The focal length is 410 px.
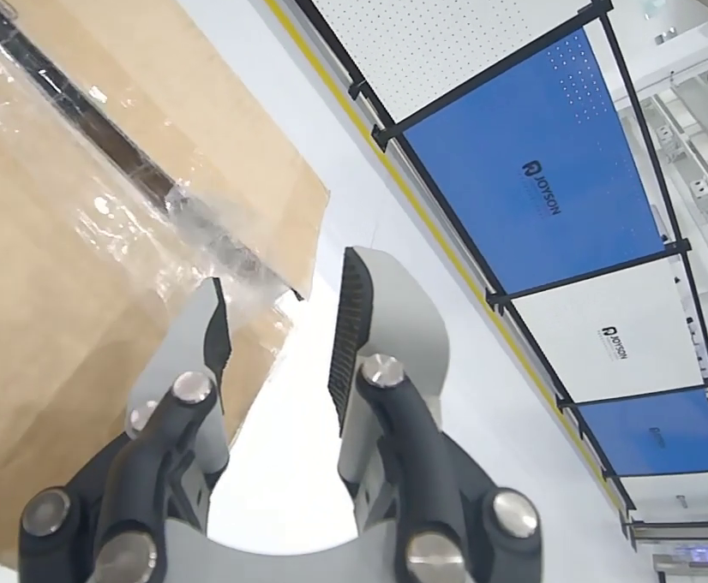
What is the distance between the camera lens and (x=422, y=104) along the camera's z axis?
2.26m

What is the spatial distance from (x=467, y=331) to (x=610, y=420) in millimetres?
2137

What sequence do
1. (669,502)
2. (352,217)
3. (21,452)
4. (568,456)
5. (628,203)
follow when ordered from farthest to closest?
(669,502), (568,456), (628,203), (352,217), (21,452)

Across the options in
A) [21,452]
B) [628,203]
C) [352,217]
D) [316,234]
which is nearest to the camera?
[21,452]

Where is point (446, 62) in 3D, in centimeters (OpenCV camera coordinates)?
(46.6, -114.0, 208.9)

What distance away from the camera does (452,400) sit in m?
2.13

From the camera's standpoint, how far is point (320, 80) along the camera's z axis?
6.500 feet

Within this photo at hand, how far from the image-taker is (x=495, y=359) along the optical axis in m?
2.72

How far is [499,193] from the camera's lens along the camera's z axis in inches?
101.70

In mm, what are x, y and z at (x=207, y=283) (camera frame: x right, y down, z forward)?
(-42, 0, 115)

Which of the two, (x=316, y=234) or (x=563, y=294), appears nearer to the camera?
(x=316, y=234)

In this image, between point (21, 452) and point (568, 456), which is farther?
point (568, 456)

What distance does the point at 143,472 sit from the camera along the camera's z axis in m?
0.07

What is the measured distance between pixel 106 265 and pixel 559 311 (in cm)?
339.2

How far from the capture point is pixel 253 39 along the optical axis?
1.64m

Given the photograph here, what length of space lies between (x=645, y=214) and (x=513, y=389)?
1.31 meters

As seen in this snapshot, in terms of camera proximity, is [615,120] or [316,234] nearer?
[316,234]

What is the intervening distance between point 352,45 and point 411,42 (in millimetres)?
300

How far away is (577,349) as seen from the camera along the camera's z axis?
3.39m

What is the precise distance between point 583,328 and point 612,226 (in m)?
0.91

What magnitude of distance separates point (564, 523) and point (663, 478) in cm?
218.2

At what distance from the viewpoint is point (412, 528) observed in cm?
6.5

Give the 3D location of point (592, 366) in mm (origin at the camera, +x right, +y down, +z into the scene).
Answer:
(1839, 614, 3482)
